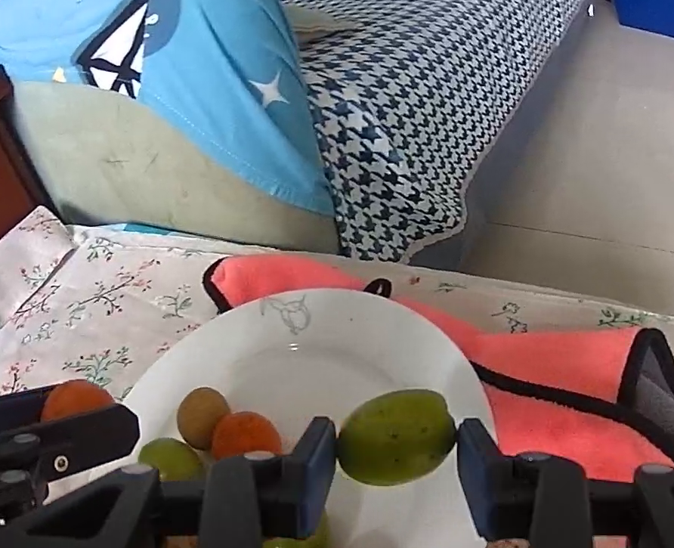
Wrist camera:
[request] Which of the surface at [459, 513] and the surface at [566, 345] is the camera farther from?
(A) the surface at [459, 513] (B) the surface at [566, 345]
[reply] B
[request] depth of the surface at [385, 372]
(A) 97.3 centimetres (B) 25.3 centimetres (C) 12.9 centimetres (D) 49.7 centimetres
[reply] B
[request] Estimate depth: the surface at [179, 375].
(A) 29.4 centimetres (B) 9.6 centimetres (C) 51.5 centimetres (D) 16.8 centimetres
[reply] A
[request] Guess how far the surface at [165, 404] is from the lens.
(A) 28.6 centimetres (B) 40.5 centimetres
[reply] A
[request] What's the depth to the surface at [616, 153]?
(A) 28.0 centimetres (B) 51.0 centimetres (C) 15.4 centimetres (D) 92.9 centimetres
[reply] D
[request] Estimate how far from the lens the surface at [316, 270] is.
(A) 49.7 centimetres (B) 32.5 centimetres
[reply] B
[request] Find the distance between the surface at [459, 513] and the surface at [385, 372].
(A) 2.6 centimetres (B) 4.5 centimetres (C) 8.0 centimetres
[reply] C
